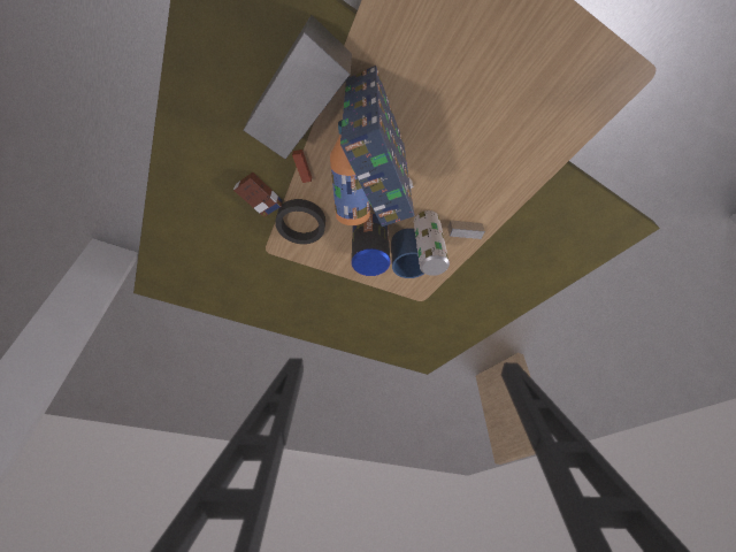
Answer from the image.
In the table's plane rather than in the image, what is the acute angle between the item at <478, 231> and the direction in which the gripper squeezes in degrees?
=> 6 deg.
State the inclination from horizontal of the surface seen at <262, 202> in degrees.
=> 0 deg.
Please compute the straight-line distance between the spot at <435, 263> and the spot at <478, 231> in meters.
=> 0.152 m.
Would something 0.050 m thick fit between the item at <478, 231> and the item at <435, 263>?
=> Nope.
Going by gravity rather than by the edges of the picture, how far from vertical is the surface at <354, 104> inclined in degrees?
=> 0 deg.
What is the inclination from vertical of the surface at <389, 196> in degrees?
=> 90 deg.
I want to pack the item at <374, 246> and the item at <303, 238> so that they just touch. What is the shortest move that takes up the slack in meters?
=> 0.056 m.
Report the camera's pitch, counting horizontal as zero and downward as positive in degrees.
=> 41 deg.
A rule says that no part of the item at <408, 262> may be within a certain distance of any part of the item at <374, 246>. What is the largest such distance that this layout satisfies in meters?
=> 0.017 m.
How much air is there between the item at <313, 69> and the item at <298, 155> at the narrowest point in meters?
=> 0.029 m.
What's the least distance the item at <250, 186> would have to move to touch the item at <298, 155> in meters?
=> 0.066 m.
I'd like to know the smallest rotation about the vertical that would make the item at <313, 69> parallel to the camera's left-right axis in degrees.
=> 49 deg.
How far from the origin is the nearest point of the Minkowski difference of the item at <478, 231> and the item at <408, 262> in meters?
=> 0.050 m.
